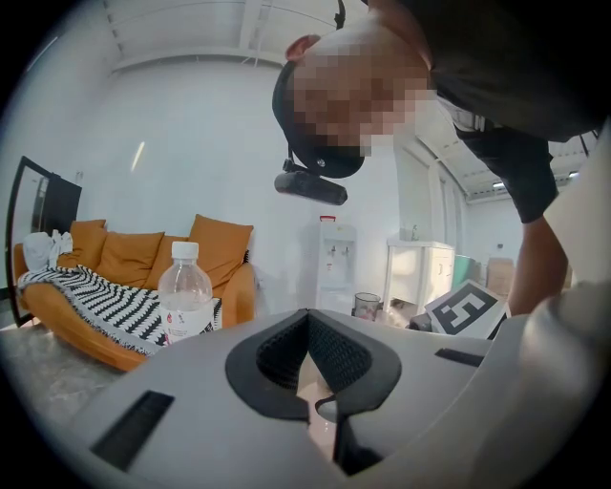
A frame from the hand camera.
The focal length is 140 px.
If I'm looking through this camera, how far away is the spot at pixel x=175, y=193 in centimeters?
About 85.8 cm from the camera.

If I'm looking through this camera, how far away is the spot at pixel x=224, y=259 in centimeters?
About 80.6 cm from the camera.

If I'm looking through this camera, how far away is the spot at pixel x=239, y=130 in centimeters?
About 102.4 cm from the camera.

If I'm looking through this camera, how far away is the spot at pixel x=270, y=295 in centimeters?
About 111.9 cm from the camera.

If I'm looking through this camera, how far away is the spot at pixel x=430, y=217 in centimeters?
About 250.8 cm from the camera.

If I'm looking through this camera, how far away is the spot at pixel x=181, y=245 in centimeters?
About 13.6 cm from the camera.

